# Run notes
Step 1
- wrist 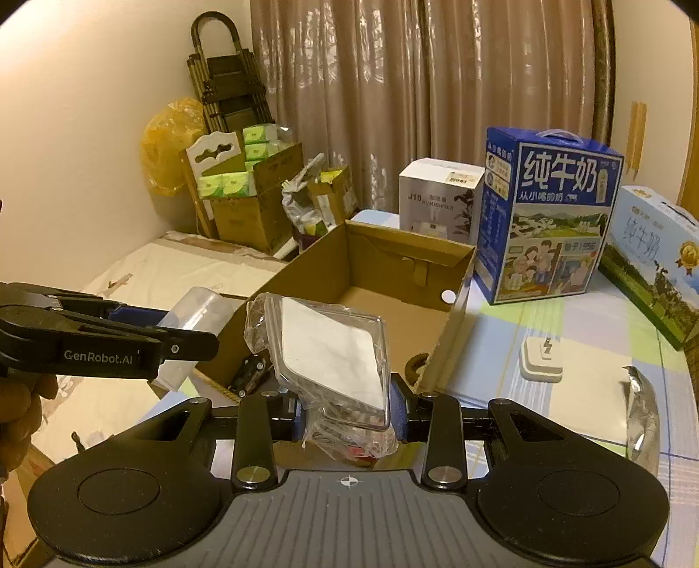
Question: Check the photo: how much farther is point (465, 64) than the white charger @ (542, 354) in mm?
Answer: 718 mm

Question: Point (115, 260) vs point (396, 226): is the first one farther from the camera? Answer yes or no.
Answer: Yes

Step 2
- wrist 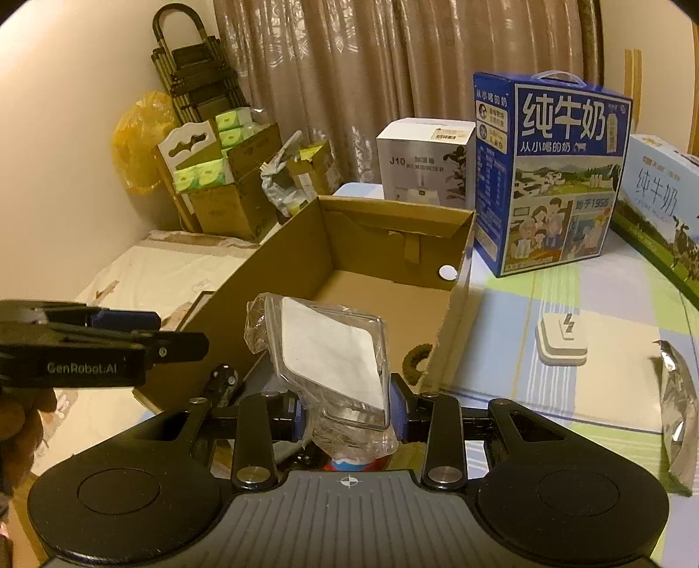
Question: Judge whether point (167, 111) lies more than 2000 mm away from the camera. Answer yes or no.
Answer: No

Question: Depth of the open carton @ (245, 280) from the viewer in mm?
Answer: 339 mm

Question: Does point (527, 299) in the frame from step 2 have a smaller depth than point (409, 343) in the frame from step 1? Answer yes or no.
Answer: Yes

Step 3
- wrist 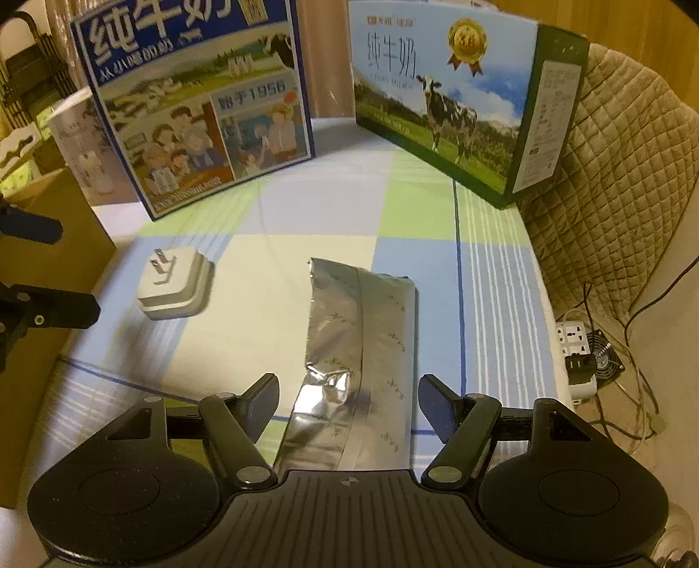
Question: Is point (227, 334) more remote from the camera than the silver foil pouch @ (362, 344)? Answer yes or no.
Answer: Yes

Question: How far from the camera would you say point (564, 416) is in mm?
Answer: 71 mm

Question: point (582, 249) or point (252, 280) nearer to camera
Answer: Point (252, 280)

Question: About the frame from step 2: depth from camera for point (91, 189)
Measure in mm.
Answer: 1097 mm

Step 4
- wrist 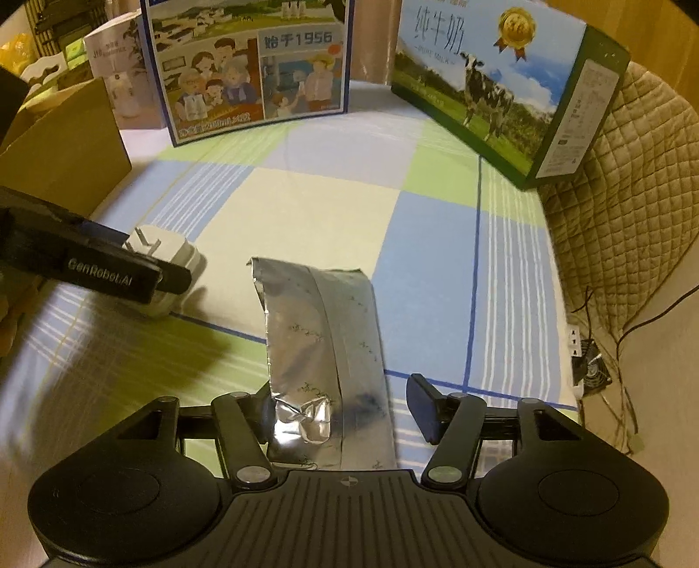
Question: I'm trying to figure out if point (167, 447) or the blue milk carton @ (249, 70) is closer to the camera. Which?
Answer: Point (167, 447)

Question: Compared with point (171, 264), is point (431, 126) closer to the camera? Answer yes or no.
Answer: No

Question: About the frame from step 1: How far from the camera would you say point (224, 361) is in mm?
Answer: 347 mm

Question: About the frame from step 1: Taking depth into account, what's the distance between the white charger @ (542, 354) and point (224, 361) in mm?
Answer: 408 mm

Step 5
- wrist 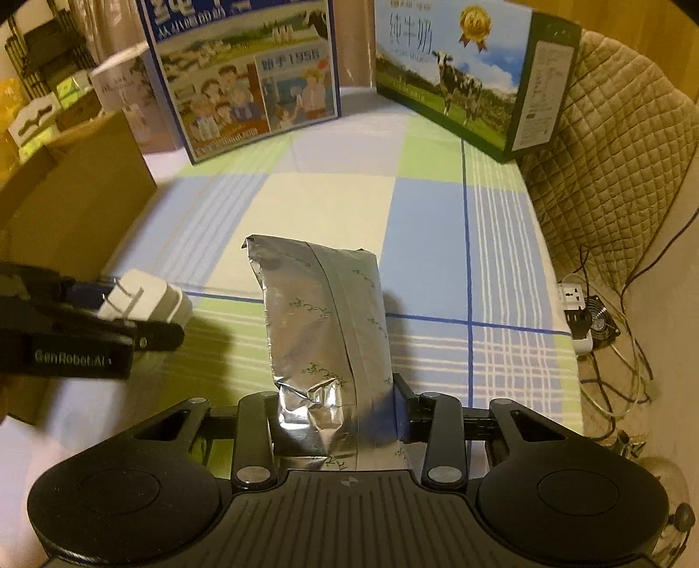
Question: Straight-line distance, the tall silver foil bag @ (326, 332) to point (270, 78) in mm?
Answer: 375 mm

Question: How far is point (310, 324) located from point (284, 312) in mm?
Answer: 11 mm

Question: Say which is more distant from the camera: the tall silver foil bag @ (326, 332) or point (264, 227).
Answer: Point (264, 227)

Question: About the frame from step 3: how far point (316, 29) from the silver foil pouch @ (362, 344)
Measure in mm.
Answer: 1284 mm

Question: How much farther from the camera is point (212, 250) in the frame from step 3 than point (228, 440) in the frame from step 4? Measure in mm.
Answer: 236 mm

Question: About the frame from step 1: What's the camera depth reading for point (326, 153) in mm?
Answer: 1728 mm

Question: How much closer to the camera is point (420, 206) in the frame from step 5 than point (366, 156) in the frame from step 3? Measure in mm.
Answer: 77 mm

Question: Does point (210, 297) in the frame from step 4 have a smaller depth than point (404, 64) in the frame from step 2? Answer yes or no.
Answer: Yes

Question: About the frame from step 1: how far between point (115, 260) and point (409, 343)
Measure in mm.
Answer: 1562 mm

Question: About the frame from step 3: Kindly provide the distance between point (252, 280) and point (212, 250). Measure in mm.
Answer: 68 mm

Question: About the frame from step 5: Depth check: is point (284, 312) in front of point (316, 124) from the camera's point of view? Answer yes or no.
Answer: Yes

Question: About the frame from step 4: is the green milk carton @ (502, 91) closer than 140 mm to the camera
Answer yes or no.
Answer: No

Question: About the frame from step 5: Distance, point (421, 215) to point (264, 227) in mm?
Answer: 152 mm

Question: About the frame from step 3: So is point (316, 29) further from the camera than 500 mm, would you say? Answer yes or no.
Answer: Yes

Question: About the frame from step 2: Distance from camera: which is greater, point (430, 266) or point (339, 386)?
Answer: Point (430, 266)

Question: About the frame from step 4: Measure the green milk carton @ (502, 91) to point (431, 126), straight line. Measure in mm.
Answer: 120 mm

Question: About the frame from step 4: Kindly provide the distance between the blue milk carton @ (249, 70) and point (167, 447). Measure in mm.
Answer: 371 mm

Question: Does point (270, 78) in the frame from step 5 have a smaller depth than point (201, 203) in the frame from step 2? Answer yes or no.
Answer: Yes

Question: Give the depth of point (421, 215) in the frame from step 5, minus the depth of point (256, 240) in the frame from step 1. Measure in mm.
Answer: -987 mm

